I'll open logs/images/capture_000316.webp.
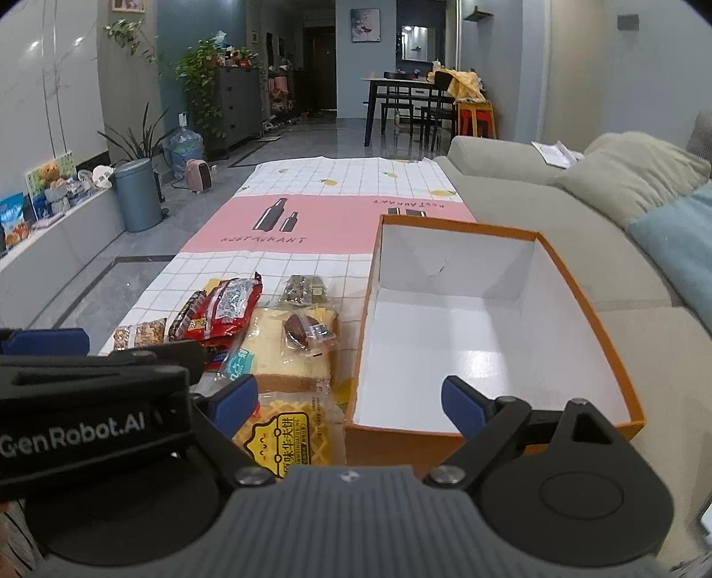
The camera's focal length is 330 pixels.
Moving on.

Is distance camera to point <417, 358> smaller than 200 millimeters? No
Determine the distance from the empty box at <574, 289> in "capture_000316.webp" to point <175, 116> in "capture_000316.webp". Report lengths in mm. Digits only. 2982
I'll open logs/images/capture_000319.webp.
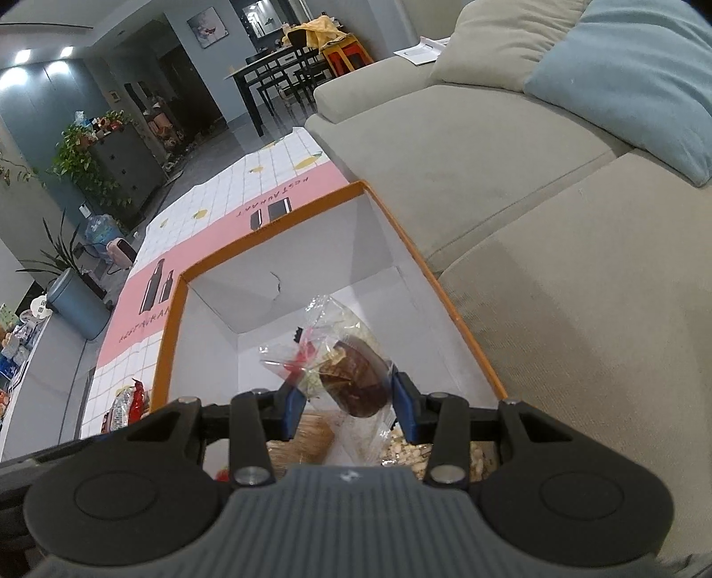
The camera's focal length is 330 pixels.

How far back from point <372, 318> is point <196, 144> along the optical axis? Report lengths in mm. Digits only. 3994
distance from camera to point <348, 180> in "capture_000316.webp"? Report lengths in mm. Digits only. 859
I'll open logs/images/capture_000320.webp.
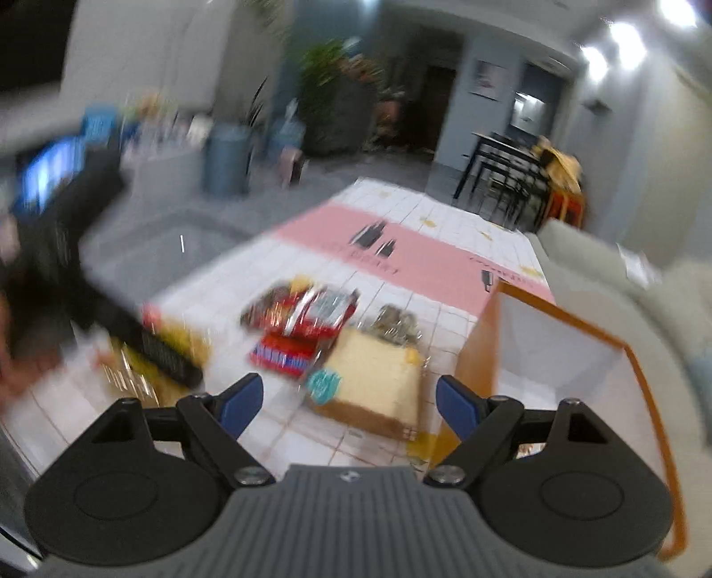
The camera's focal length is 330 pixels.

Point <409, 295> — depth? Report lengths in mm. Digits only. 508
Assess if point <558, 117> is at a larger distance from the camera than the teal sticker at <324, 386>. Yes
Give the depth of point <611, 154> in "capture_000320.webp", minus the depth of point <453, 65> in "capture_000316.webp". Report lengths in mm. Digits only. -1598
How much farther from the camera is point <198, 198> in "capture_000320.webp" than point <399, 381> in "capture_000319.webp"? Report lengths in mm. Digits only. 1569
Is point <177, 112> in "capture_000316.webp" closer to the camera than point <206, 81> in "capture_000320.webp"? No
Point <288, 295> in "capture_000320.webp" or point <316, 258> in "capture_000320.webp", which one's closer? point <288, 295> in "capture_000320.webp"
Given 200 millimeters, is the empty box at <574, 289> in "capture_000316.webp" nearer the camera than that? No
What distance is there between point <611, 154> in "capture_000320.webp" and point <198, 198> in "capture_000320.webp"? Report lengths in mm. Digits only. 3117
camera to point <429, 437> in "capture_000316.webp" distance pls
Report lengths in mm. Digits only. 162
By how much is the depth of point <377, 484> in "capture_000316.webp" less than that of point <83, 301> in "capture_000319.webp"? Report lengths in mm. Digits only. 1334
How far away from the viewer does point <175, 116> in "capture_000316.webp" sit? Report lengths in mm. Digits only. 2192
